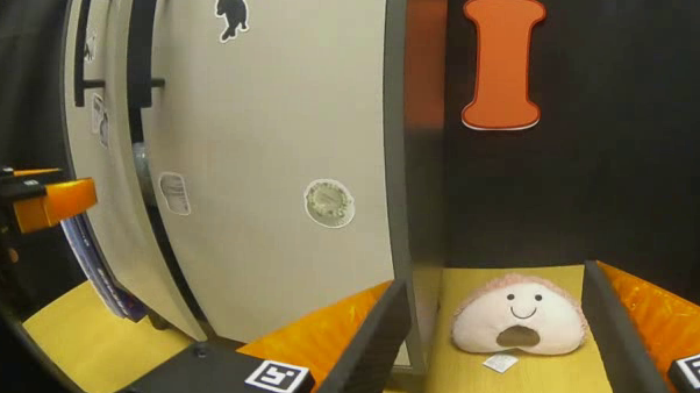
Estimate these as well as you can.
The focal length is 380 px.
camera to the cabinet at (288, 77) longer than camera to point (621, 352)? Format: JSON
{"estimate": true}

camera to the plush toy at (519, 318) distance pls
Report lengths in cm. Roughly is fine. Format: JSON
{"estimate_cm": 50}

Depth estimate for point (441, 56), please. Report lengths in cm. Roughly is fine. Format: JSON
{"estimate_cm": 49}

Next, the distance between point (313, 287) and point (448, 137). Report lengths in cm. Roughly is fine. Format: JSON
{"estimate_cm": 50}

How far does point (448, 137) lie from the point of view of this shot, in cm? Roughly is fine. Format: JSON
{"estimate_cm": 73}

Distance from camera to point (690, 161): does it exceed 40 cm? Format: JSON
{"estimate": true}

